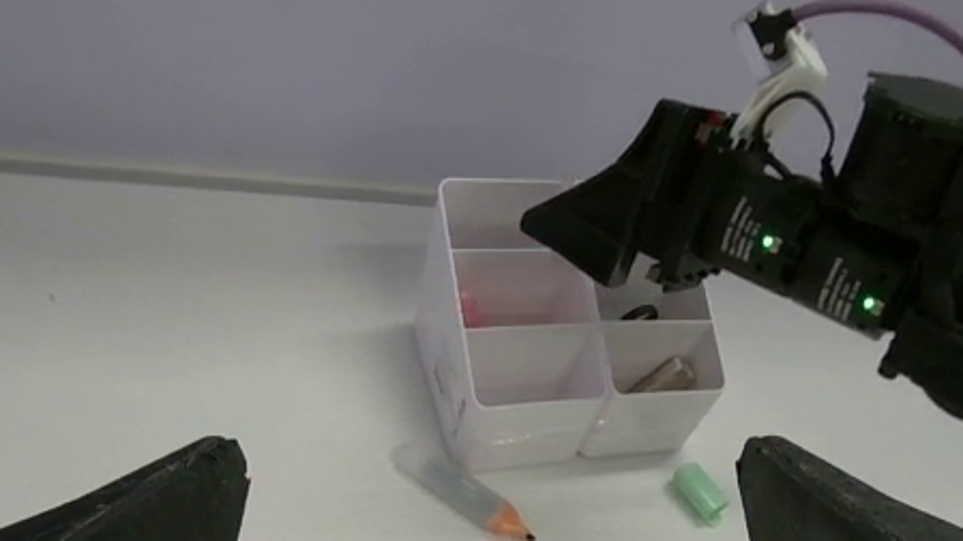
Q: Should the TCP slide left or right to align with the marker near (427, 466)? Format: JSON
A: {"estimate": "left"}
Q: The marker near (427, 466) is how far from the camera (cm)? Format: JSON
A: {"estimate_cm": 55.6}
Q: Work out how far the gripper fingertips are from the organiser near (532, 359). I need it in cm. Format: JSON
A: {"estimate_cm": 41.8}
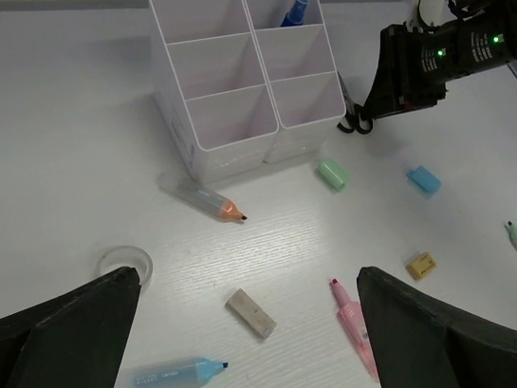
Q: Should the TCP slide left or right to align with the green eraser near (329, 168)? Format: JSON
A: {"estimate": "right"}
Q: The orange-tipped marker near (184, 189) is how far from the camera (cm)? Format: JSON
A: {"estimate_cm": 41.0}
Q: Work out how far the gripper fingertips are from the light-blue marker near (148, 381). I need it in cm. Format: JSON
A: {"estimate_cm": 22.9}
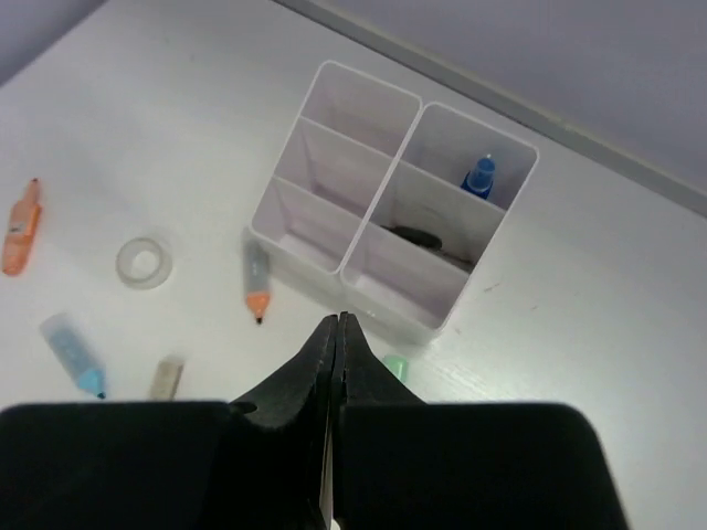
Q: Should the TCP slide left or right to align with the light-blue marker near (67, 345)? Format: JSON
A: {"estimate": "left"}
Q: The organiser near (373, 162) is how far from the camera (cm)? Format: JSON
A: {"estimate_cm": 37.4}
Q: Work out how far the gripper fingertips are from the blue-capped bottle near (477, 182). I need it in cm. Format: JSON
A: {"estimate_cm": 24.6}
